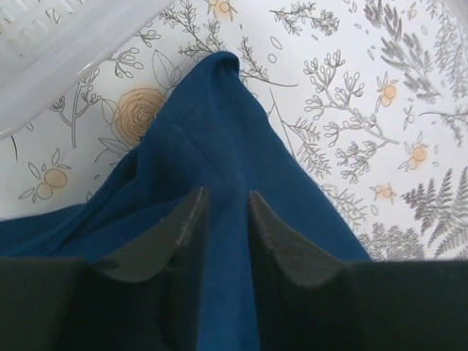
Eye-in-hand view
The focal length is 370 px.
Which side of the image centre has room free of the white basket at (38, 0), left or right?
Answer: Right.
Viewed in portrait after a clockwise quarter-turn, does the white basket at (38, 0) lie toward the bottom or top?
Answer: Top.
